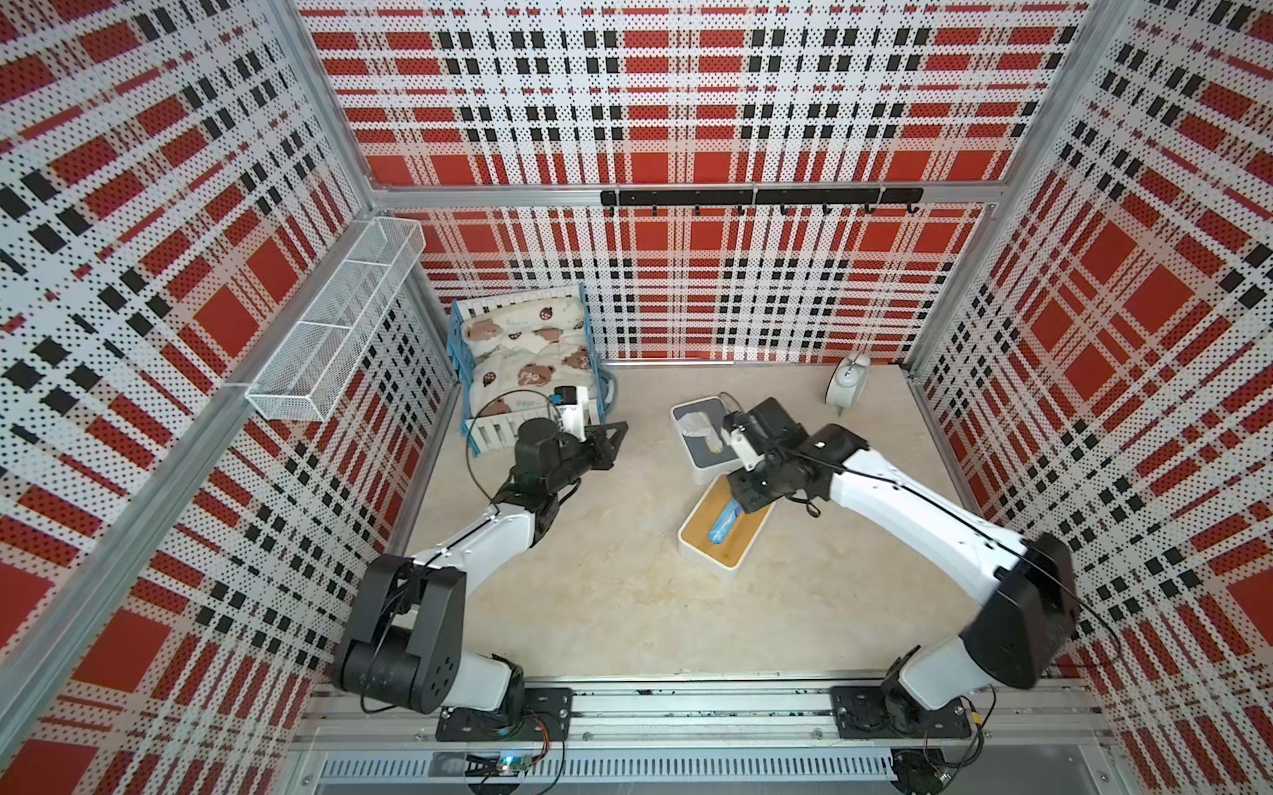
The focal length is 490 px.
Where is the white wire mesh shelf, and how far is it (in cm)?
(304, 383), 69.4 cm
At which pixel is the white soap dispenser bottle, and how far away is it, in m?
(848, 381), 1.047 m
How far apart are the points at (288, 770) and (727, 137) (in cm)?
122.5
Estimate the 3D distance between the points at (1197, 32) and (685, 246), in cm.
76.8
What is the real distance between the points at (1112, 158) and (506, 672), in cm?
114.2
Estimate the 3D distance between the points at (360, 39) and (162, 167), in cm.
36.2
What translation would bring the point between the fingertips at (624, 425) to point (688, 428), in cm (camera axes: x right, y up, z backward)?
12.0, -1.1, -15.0
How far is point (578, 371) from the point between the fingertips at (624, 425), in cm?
29.7
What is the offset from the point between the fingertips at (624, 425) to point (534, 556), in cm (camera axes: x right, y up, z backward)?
-17.5, -24.9, -5.6
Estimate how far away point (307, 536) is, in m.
0.77
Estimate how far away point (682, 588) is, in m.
0.89
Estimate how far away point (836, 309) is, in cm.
116.4
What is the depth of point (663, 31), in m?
0.73
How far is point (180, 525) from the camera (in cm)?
56.6
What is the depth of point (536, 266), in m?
1.08
